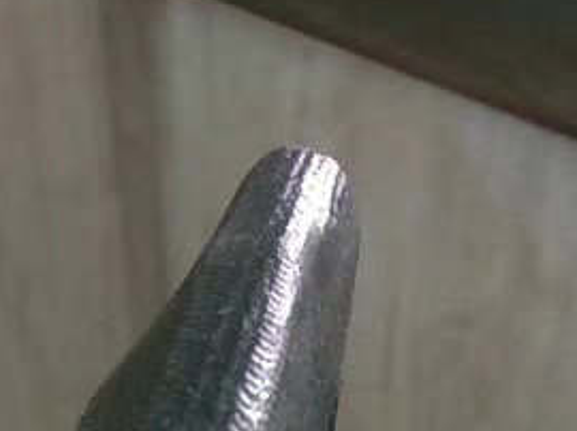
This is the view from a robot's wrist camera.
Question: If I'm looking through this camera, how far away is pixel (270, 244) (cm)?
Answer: I'd say 7.9 centimeters.

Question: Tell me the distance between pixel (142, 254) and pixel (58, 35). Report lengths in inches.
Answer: Just about 7.8 inches.

